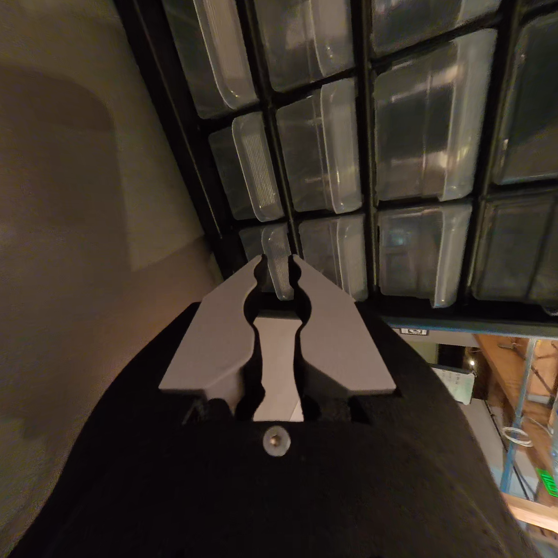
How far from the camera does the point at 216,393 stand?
63 mm

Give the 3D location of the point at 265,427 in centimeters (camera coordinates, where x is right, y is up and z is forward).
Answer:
(-0.3, -3.3, 5.2)

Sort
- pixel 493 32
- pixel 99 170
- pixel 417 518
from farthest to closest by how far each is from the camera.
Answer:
pixel 99 170 → pixel 493 32 → pixel 417 518

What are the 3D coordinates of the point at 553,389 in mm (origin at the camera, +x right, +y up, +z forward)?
(4198, -1682, 3580)

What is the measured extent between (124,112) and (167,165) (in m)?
0.030

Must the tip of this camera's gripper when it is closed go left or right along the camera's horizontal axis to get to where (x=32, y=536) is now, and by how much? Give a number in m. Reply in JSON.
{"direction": "left", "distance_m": 0.043}

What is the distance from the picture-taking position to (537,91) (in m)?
0.085

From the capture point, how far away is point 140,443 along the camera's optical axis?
0.170 ft

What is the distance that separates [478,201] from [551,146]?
2.7cm

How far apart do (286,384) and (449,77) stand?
30.0 cm

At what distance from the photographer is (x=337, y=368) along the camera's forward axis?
69 millimetres

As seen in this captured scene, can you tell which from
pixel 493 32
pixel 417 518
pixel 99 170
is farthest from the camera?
pixel 99 170

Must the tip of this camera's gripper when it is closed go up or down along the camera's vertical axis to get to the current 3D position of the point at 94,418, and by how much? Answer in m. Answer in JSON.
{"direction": "down", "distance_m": 0.048}

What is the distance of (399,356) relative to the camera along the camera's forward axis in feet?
0.238

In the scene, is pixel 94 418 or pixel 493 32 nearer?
pixel 94 418

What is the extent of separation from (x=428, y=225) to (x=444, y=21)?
0.075m

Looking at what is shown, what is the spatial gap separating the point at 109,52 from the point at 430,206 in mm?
170

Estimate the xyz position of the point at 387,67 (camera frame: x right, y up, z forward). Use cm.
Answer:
(4.4, 8.7, 9.6)

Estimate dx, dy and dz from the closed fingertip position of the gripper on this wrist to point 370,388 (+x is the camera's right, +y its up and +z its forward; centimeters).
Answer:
(2.5, -4.5, -8.9)

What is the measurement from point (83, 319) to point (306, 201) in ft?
0.403

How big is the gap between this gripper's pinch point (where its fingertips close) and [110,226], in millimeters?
91

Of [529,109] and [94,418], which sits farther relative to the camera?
[529,109]

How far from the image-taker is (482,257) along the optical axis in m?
0.118

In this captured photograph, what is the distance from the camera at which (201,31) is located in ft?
0.363

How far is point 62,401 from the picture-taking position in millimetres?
94

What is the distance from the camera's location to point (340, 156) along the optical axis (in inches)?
4.30
